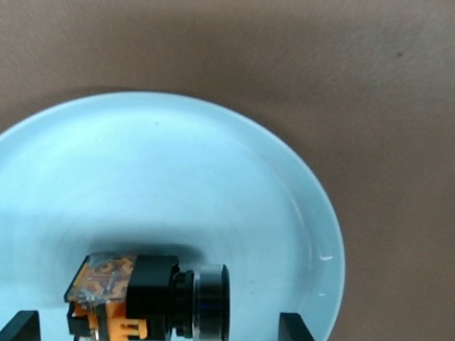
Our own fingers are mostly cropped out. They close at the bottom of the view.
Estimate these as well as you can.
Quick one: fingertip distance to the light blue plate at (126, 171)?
The light blue plate at (126, 171) sits 7.0 cm from the gripper's fingertips.
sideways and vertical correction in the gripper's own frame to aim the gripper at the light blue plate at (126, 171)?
Aligning the claw with the light blue plate at (126, 171) in the end effector's frame takes 1.5 cm to the left and 6.5 cm up.
